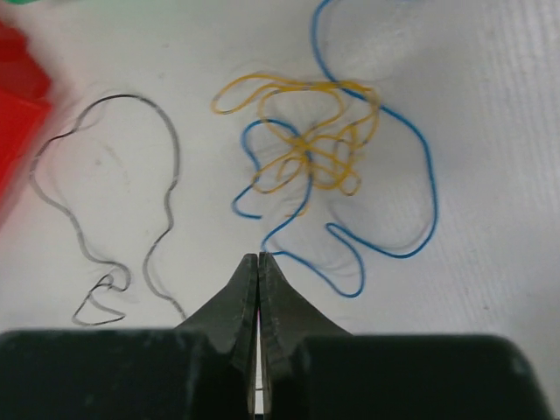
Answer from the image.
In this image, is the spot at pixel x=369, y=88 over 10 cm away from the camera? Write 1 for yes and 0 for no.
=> 1
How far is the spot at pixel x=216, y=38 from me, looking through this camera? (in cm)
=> Roughly 20.0 cm.
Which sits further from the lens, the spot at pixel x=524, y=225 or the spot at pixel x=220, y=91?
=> The spot at pixel x=220, y=91 sits farther back.
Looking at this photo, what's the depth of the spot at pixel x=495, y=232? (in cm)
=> Roughly 18.8 cm.
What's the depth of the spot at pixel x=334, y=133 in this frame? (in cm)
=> About 19.8 cm from the camera.
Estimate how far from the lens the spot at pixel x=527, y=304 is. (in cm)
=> It's 19.6 cm away.
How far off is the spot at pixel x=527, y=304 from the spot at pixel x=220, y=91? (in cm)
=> Approximately 19.7 cm.
